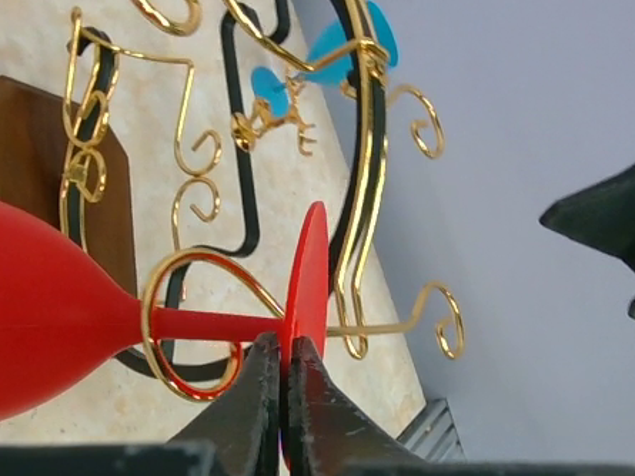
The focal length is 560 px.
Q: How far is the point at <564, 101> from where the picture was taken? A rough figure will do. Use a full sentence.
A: The point at <564, 101> lies at roughly 76 cm from the camera.
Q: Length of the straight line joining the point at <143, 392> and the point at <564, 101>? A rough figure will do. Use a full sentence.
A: Measured in 3D, the distance from the point at <143, 392> to the point at <564, 101> is 64 cm.
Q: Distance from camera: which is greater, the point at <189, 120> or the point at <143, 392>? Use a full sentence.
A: Out of the point at <189, 120> and the point at <143, 392>, the one further from the camera is the point at <189, 120>.
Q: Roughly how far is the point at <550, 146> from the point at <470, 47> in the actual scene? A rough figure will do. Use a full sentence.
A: The 3D distance between the point at <550, 146> and the point at <470, 47> comes to 18 cm.
